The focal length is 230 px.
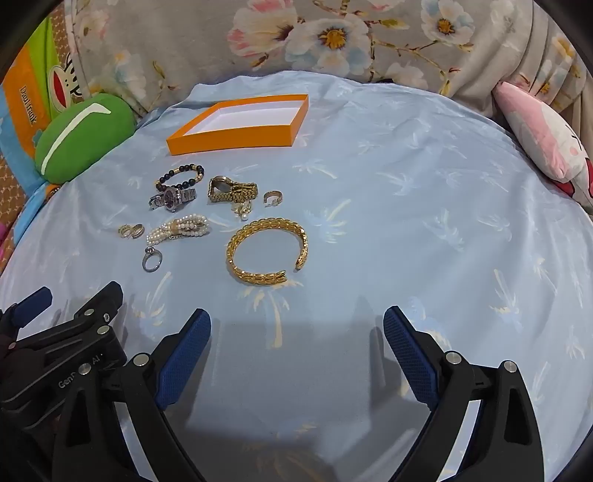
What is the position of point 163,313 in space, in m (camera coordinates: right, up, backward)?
(-0.093, -0.044, -0.136)

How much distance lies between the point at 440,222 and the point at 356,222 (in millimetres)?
81

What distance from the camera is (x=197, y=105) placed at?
45.5 cm

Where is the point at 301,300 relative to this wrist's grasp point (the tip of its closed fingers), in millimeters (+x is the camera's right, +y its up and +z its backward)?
(1, 5, -11)

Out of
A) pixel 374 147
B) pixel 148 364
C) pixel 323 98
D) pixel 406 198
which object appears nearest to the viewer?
pixel 148 364

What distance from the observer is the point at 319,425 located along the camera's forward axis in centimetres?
9.0

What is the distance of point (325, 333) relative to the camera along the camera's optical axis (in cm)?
12.5

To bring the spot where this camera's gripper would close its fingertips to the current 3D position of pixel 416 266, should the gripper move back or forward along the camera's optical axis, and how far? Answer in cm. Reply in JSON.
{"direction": "forward", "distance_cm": 2.1}

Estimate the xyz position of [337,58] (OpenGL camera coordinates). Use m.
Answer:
(0.101, 0.485, -0.426)

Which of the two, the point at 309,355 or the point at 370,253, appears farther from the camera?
the point at 370,253

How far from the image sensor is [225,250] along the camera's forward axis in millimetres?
171

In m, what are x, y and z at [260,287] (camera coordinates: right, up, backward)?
(-0.025, -0.025, -0.148)

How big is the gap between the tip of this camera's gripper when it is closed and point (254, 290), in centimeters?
3.6

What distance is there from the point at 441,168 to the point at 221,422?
1.113 ft

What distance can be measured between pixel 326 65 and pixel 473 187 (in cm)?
47.8

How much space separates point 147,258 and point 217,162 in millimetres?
162

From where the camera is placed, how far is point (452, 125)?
370 millimetres

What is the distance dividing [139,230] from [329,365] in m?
0.211

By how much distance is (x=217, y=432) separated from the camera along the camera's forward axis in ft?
0.285

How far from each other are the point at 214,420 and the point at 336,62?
26.84 inches

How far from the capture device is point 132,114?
482 millimetres

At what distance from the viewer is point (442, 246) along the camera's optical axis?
160mm

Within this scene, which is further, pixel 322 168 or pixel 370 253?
pixel 322 168

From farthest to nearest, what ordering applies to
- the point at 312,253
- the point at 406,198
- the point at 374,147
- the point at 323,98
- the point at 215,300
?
the point at 323,98 > the point at 374,147 > the point at 406,198 > the point at 312,253 > the point at 215,300

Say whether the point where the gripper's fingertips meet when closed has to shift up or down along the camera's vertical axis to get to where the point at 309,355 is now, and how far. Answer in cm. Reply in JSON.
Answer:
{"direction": "down", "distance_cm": 2.2}

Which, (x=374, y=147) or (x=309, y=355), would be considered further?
(x=374, y=147)

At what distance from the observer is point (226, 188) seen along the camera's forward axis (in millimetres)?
214
